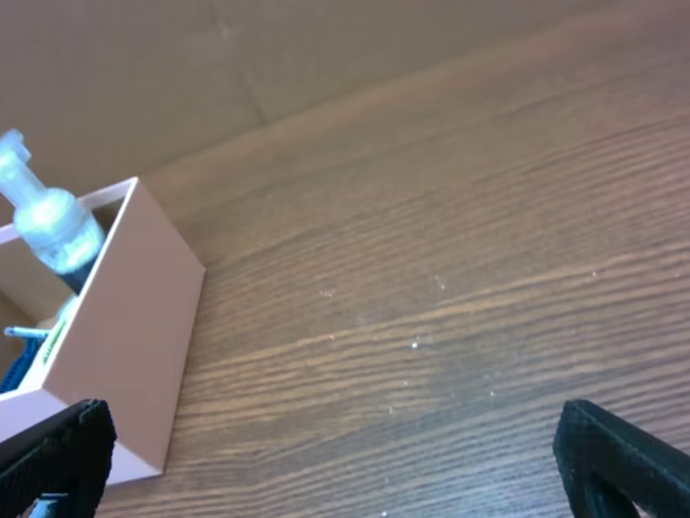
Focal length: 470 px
> Which way should the end effector shift to line up with the bottle at x=59, y=229, left or right?
left
> How far forward must the end effector still travel before its fingertips draw level with the bottle at x=59, y=229?
roughly 21.4 cm
